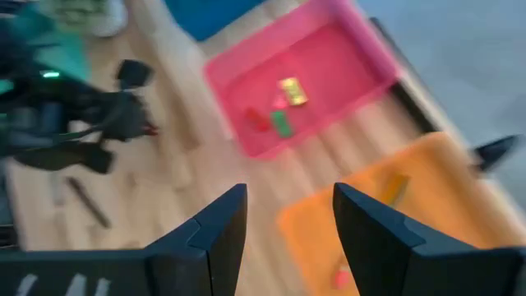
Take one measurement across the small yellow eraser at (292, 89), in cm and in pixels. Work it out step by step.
Physical span ≈ 5.2 cm
Opposite edges: (286, 78), (300, 105)
Apparent span = sqrt((300 - 286)^2 + (105 - 78)^2) = 30 px
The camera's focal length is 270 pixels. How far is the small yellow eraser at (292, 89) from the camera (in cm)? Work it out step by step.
Depth = focal length * physical span / apparent span = 270 * 5.2 / 30 = 46.8 cm
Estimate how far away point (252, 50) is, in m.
0.460
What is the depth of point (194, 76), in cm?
51.2
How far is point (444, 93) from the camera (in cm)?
123.0
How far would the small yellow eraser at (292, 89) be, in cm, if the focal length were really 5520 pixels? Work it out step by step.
Depth = focal length * physical span / apparent span = 5520 * 5.2 / 30 = 956.8 cm
